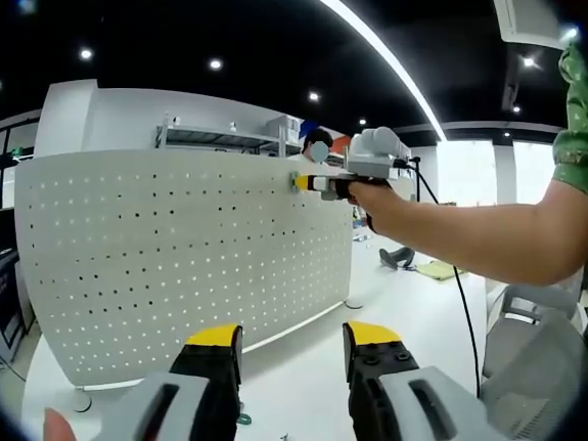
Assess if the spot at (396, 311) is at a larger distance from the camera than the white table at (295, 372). Yes.
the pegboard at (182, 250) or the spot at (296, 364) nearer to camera pegboard at (182, 250)
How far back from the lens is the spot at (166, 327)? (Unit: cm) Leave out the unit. 26.3
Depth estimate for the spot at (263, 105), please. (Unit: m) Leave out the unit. 3.210
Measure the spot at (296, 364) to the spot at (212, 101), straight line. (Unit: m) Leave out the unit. 3.229
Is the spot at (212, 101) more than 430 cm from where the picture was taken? No.
